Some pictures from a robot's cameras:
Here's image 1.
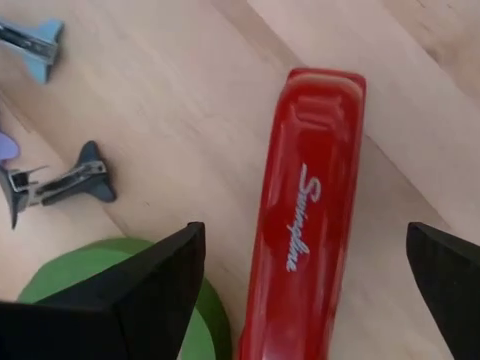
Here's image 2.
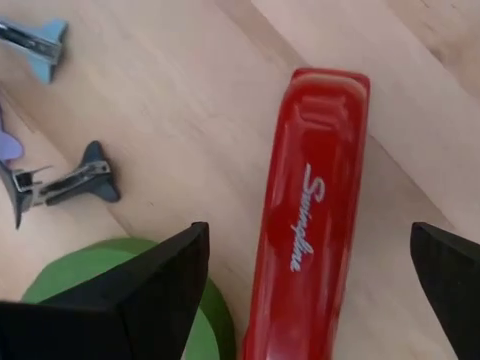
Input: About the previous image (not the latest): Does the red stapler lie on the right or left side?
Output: Right.
